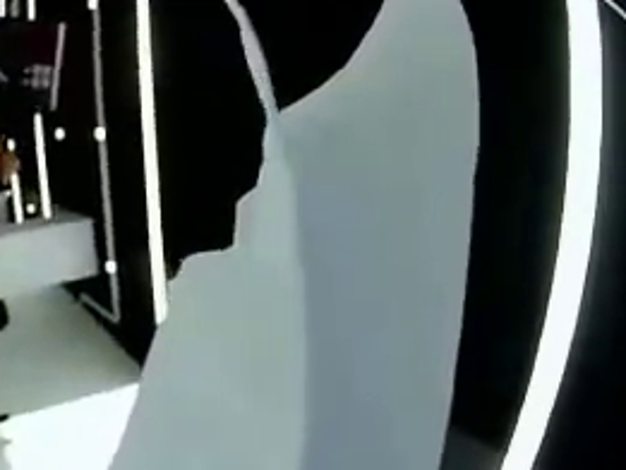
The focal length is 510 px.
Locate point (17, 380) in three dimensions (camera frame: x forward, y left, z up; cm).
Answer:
(446.9, 304.6, -148.9)

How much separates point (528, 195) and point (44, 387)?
4.671 meters

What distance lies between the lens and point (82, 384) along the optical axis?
4.606 metres

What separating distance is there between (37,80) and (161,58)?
170.8 centimetres

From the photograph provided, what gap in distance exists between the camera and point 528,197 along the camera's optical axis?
212.9cm

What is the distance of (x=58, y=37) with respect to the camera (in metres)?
2.362

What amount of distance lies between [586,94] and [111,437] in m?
4.211

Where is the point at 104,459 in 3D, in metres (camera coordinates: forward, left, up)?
(3.589, 1.660, -1.836)

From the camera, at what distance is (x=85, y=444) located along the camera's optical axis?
3719mm

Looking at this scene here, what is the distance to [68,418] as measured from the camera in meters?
4.025

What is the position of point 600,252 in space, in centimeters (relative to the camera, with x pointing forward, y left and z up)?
(186.9, -121.6, -3.0)

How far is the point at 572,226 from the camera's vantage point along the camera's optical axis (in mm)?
1613

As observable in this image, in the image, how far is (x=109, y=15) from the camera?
4.713 meters

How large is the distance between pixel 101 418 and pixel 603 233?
13.880 ft

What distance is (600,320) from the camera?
1884mm

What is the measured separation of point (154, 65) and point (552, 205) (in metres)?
3.244

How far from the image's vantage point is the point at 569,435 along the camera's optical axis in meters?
1.992

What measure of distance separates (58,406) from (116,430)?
71.8 centimetres
